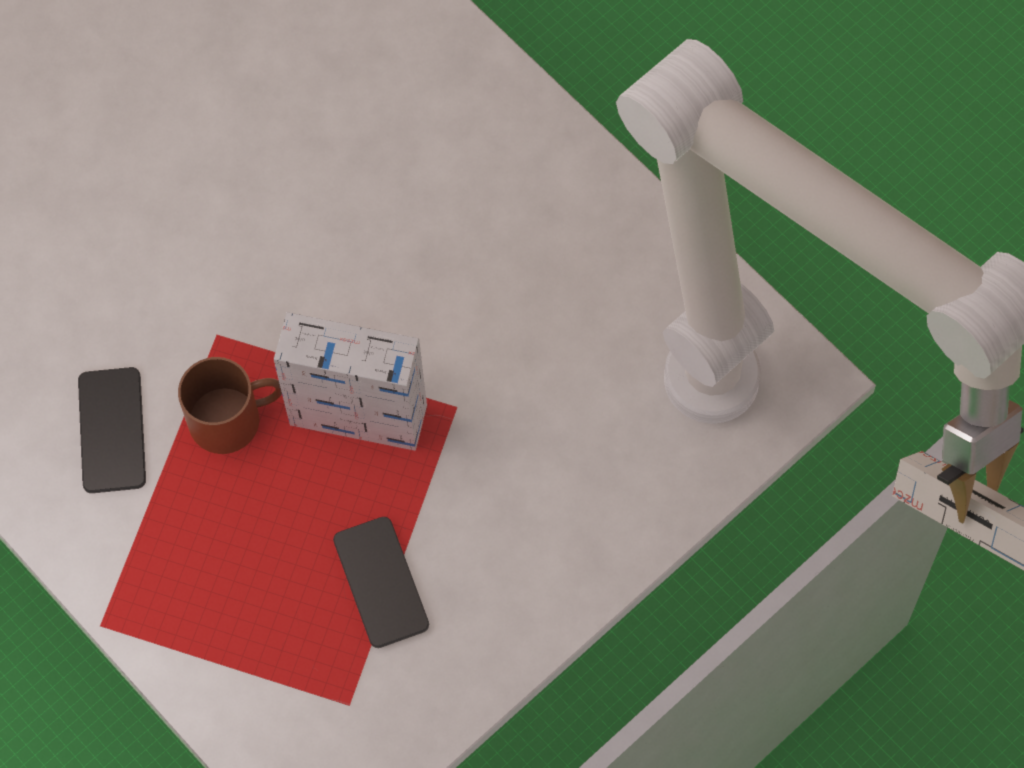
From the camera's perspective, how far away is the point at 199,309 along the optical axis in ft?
11.010

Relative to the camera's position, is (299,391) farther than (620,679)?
No

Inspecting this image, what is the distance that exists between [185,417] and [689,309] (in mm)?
621

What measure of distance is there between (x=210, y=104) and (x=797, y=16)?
1165 mm

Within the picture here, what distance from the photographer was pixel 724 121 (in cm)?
274.9

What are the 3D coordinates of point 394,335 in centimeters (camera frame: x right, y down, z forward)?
(-13.5, -5.6, 310.9)

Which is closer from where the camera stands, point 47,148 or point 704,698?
point 704,698

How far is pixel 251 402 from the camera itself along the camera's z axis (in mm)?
3219

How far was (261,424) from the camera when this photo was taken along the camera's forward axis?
3296 mm

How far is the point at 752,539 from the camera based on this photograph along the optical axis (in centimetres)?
392.2

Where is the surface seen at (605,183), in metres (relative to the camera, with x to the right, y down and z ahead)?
(0.118, -0.253, 3.414)

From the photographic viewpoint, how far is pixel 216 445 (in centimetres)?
325.5

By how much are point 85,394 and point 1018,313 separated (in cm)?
119.0

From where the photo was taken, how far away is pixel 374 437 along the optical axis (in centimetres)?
326.8

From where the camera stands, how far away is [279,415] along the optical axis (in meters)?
3.300

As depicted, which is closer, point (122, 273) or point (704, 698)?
point (704, 698)

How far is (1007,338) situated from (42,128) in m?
1.352
